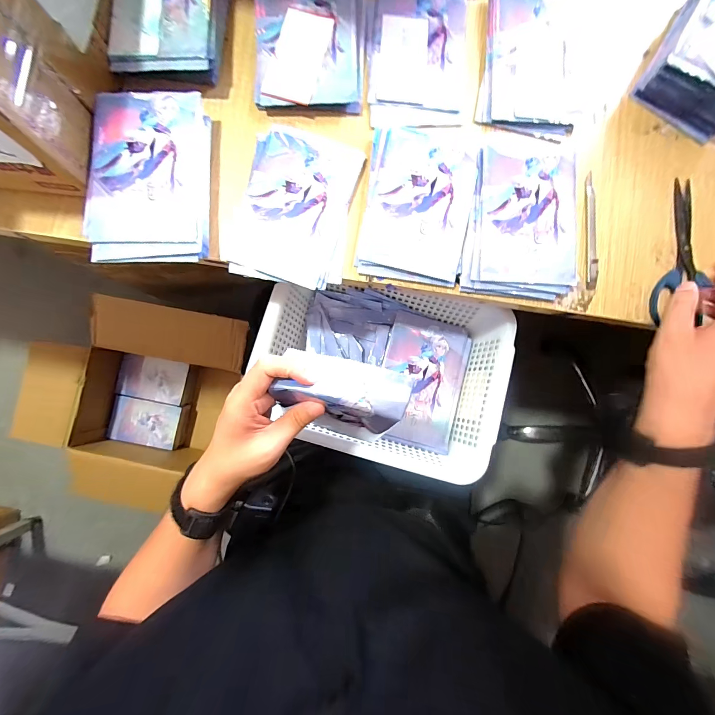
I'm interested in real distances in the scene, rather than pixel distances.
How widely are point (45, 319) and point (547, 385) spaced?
6.609ft

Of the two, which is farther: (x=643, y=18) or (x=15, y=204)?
(x=643, y=18)

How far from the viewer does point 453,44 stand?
418 millimetres

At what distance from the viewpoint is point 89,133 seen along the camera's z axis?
370 millimetres

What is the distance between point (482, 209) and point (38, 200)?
0.55 meters

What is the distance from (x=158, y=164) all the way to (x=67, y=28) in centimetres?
14.7

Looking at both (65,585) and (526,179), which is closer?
(526,179)

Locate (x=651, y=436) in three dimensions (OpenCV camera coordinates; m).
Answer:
(0.296, 0.080, 0.324)

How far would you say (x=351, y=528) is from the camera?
411 mm

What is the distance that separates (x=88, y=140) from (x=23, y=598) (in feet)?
5.04

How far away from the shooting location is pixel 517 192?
1.282 ft

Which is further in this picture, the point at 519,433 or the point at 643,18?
the point at 519,433

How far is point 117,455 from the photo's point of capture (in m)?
1.02

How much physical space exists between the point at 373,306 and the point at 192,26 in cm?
40.8

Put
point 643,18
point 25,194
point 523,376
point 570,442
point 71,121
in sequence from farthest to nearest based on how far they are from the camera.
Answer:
1. point 523,376
2. point 570,442
3. point 643,18
4. point 25,194
5. point 71,121

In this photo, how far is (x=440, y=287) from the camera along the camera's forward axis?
397mm

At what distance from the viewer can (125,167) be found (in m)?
0.37

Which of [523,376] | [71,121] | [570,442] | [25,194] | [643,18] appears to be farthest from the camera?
[523,376]

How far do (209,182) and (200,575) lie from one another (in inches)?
17.64

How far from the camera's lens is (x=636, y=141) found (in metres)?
0.43

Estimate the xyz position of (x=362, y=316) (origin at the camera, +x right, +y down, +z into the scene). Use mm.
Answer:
(8, -69, 543)

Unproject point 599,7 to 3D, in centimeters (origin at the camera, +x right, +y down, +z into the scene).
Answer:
(32.7, -47.2, 43.3)

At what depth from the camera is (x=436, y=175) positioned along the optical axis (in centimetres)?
39.2
